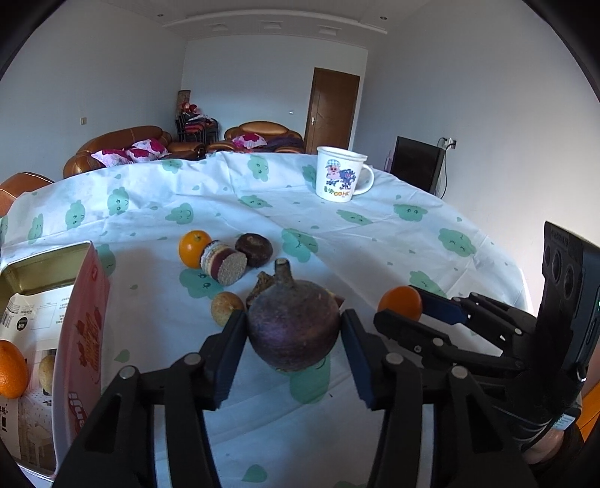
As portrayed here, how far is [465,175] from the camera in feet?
3.977

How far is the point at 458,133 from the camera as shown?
123.5 cm

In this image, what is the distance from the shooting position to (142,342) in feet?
0.444

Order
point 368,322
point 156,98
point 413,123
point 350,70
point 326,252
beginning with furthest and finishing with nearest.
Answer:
1. point 350,70
2. point 156,98
3. point 413,123
4. point 326,252
5. point 368,322

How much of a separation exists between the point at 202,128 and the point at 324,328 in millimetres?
4250

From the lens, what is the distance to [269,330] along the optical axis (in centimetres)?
9.9

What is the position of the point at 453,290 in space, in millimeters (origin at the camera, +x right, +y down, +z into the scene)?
(201, 42, 236)

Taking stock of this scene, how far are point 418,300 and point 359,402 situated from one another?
0.084m

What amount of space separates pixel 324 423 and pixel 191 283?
0.529ft

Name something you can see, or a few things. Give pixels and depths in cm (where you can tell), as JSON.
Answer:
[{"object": "white cartoon-printed mug", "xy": [339, 175], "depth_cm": 40.1}, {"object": "stubby stem", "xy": [284, 273], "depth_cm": 10.7}, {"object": "open pink rectangular tin", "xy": [81, 338]}]

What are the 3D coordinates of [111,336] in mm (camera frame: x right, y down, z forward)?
(-142, 62, 130)

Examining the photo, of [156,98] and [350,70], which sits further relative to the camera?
[350,70]

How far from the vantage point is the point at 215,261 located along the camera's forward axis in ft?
0.615

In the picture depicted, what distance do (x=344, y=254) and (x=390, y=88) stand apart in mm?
3372

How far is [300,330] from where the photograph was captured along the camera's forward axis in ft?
0.320

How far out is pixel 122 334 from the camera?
0.135m

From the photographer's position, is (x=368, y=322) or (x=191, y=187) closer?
(x=368, y=322)

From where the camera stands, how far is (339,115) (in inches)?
145.99
